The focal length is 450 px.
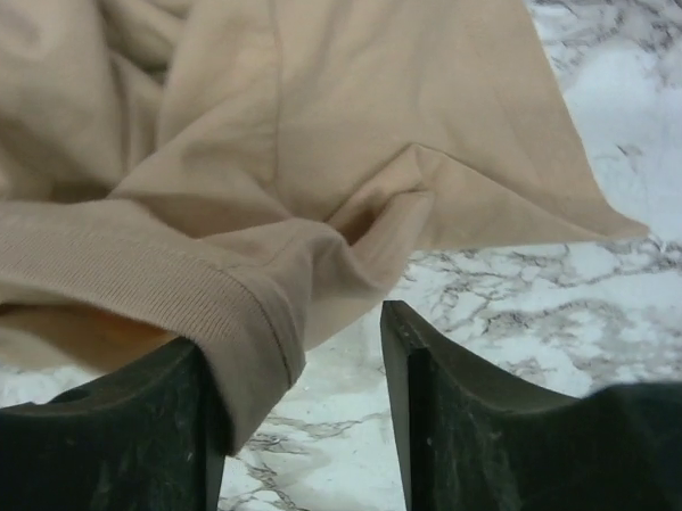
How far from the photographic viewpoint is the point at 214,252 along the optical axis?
0.119m

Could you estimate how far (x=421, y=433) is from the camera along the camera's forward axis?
86 mm

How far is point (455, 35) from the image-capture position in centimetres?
20.6

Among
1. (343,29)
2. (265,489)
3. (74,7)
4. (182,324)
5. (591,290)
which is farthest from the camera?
(265,489)

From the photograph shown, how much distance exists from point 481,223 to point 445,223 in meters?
0.017

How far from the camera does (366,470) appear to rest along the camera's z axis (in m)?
0.294

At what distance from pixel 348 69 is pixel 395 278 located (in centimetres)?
9.1

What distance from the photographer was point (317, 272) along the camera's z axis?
169 mm

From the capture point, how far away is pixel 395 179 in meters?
0.209

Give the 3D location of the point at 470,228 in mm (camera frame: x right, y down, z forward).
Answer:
(65, -14, 227)

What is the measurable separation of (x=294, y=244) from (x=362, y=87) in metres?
0.085

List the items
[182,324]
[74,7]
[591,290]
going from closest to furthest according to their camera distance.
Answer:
1. [182,324]
2. [74,7]
3. [591,290]

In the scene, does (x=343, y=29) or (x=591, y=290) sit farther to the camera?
(x=591, y=290)

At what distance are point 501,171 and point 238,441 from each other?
0.177 metres

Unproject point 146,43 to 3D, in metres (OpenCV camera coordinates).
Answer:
(-0.079, -0.086, 0.179)

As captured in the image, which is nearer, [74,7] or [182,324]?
[182,324]

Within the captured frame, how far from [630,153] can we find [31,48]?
10.66 inches

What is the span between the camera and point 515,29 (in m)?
0.209

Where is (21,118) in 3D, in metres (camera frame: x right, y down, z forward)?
(-0.126, -0.054, 0.172)

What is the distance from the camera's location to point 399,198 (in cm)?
20.8

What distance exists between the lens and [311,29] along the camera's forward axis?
0.176 metres

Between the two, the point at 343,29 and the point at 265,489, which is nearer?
the point at 343,29

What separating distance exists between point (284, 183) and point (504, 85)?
4.61 inches
